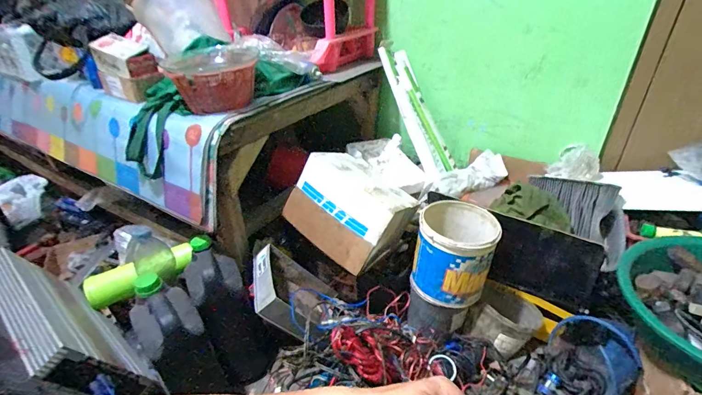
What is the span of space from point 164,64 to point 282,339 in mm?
680

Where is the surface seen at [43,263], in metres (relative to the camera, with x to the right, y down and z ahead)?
(-1.052, 0.226, 1.220)

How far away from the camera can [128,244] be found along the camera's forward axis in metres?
1.00

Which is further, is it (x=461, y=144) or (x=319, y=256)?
(x=461, y=144)

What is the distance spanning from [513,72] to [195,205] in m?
0.93

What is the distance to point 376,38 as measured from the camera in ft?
3.77

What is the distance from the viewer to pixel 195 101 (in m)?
0.74

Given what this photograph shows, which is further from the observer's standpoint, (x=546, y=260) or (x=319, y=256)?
(x=319, y=256)

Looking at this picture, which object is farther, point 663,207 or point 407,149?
point 407,149

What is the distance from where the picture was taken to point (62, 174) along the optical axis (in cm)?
136.3

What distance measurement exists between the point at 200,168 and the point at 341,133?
1.771 ft

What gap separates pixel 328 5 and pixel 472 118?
0.55 meters

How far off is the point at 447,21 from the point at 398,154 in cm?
42.5

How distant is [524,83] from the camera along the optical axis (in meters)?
1.02

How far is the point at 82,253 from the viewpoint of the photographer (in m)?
1.27

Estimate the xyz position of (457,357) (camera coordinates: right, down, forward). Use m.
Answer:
(0.262, 0.393, 0.875)

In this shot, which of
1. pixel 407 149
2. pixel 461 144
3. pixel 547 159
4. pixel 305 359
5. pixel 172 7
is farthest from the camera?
pixel 407 149

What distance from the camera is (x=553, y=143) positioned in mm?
1031

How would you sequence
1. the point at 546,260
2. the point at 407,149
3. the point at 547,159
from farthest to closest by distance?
the point at 407,149, the point at 547,159, the point at 546,260

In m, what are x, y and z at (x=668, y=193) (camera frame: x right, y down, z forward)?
(0.771, -0.009, 0.866)

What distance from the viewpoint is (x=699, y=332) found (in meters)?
0.65

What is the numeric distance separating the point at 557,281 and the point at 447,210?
29.2 centimetres

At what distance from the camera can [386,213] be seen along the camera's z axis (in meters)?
0.81
